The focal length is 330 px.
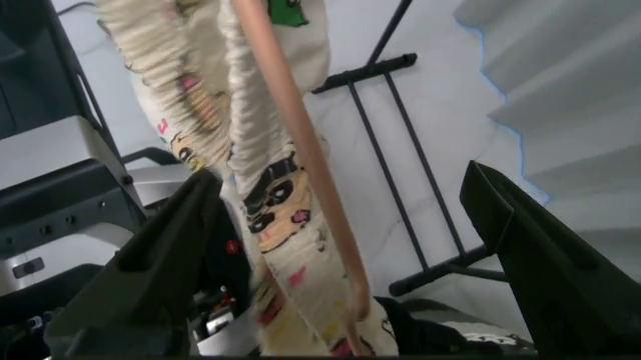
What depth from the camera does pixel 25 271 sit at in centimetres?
32.2

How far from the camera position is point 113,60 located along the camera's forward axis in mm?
1016

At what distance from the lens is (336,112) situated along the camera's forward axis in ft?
3.579

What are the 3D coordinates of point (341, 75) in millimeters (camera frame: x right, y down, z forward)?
(79, -352, 1073)

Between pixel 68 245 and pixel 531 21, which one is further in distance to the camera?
pixel 531 21

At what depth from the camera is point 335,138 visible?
1.075 metres

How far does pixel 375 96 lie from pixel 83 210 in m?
0.948

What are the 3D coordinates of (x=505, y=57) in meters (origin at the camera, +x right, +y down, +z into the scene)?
(0.703, -0.464, 1.196)

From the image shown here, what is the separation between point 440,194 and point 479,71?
493 millimetres

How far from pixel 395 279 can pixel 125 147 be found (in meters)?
0.929

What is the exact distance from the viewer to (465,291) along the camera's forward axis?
3.403ft

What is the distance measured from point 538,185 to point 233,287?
107.0cm

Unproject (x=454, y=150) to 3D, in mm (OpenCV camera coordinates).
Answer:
(473, -107, 1116)

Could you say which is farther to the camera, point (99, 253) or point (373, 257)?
point (373, 257)

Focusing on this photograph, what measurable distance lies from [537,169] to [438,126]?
391mm

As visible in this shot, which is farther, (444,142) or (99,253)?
(444,142)

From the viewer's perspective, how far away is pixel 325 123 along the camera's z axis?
3.544 ft

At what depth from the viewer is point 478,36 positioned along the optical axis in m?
1.199

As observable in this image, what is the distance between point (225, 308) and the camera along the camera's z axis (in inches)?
29.52

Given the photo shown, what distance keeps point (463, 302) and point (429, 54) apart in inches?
33.93

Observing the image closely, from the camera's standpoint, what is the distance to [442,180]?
3.583 feet
